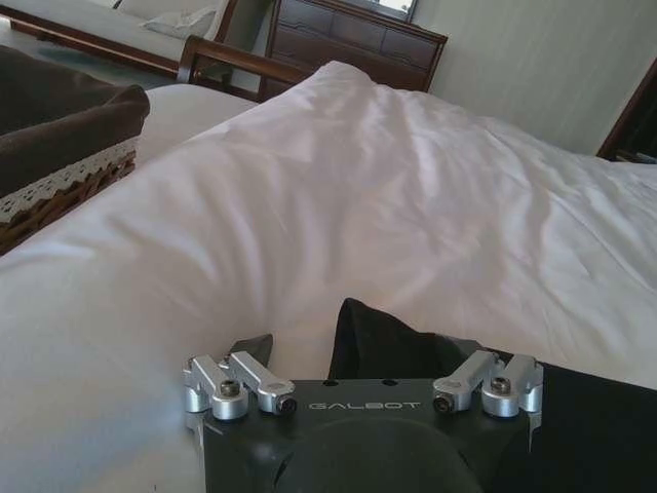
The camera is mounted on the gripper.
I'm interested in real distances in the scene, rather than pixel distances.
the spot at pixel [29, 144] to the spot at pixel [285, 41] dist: 283.9 cm
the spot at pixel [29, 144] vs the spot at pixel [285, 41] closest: the spot at pixel [29, 144]
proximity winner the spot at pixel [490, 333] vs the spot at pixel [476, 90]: the spot at pixel [490, 333]
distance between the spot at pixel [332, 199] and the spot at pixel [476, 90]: 329.8 cm
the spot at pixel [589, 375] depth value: 26.1 cm
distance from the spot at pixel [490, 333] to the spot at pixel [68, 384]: 23.7 cm
